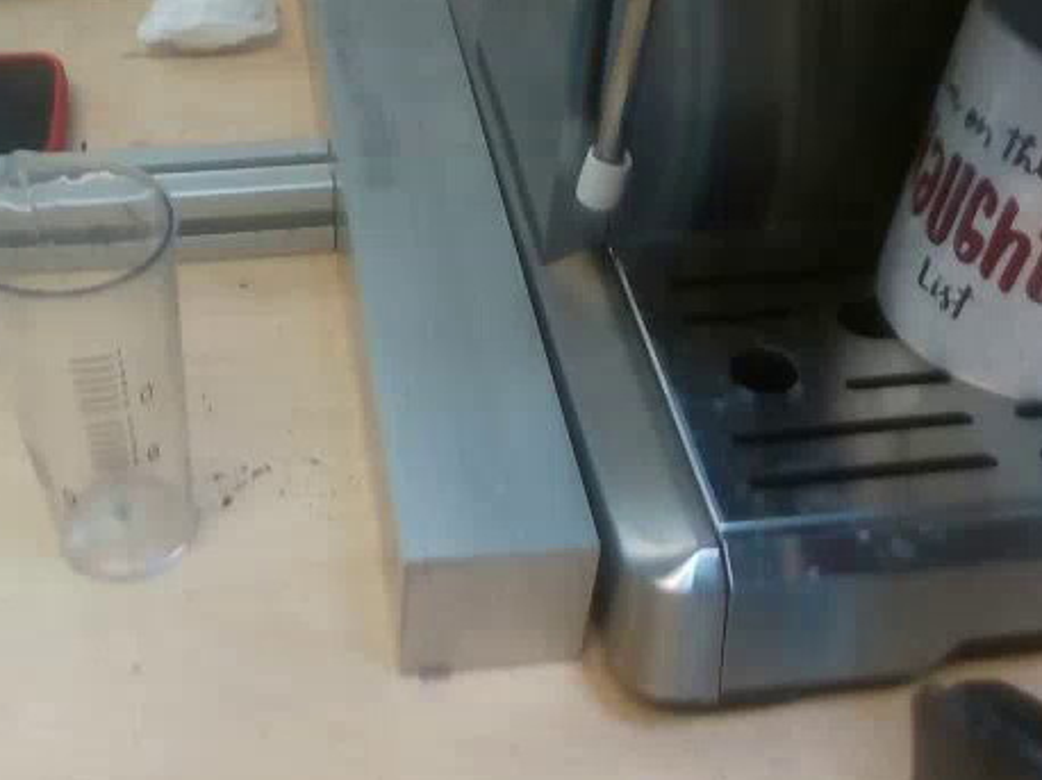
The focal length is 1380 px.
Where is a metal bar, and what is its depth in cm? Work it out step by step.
Location: (433, 312)
Edges: (356, 292), (522, 268)
Size in pixels = sqrt((522 - 356)^2 + (292 - 268)^2) = 168 px
Real size: about 5.2 cm
Distance = focal length * real size / size in pixels = 1380 * 5.2 / 168 = 42.7 cm
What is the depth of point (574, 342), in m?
0.400
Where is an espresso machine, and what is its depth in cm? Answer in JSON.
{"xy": [672, 585], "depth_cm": 34.5}
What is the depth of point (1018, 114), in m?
0.328
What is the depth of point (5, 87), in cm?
54.5
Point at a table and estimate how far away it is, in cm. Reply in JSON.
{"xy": [92, 699], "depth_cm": 37.7}
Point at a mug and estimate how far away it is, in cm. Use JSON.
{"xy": [1002, 198], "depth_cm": 34.2}
